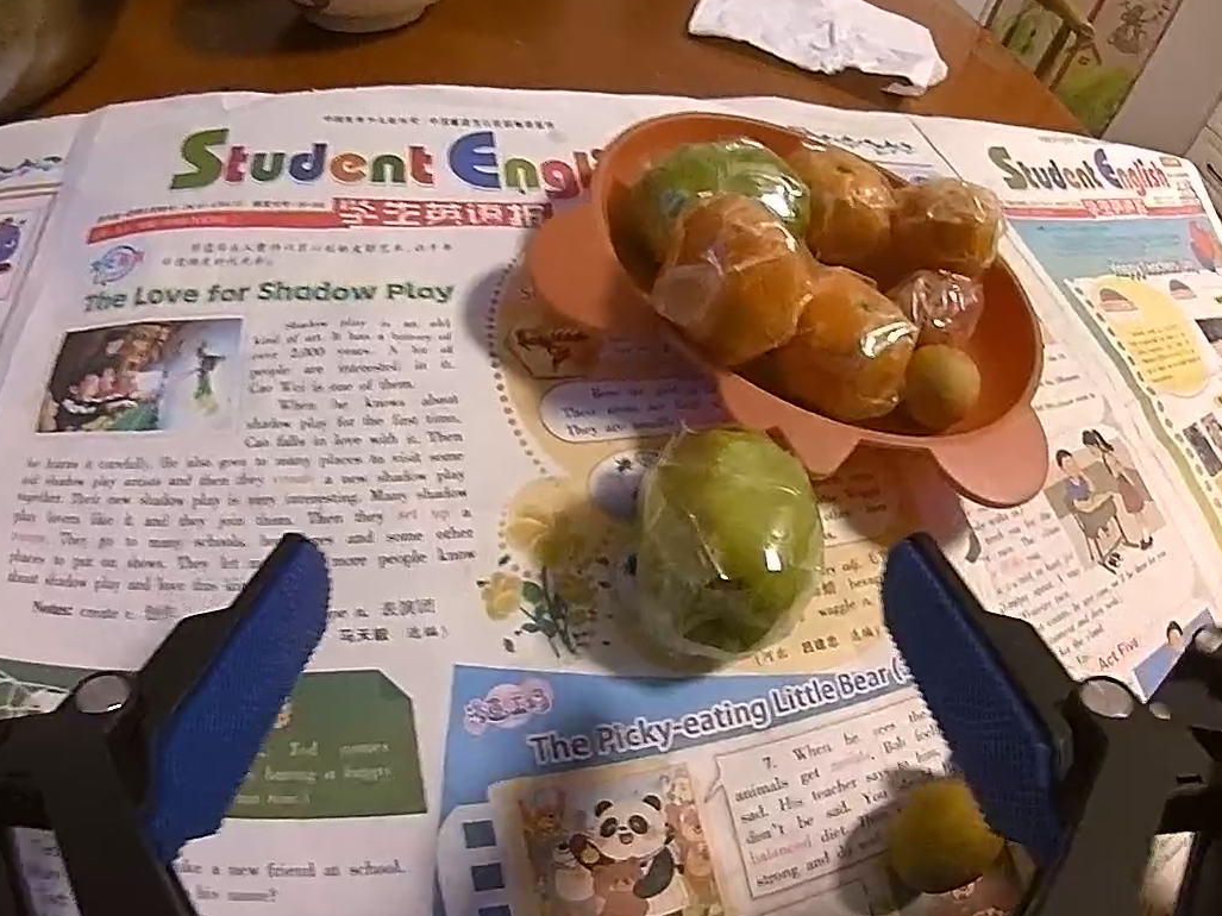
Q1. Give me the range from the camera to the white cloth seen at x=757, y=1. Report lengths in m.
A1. Approximately 0.413 m.

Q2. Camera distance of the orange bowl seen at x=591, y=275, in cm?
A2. Approximately 19.1 cm.

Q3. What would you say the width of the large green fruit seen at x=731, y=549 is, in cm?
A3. Approximately 3.8 cm.

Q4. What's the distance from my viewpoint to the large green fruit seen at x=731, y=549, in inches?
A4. Approximately 5.3 in.

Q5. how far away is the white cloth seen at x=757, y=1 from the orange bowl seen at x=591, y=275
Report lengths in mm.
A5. Approximately 313 mm.

